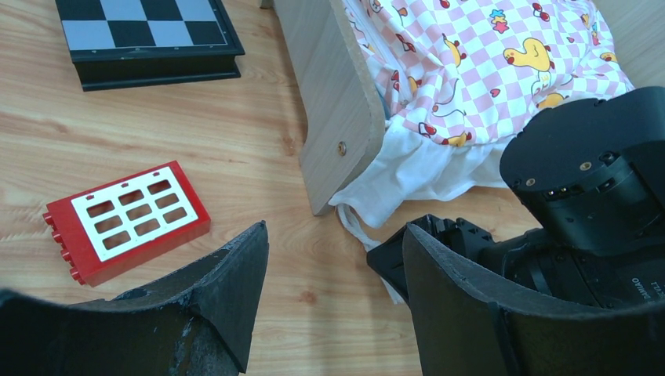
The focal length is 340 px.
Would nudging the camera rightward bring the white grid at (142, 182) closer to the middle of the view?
no
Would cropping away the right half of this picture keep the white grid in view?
yes
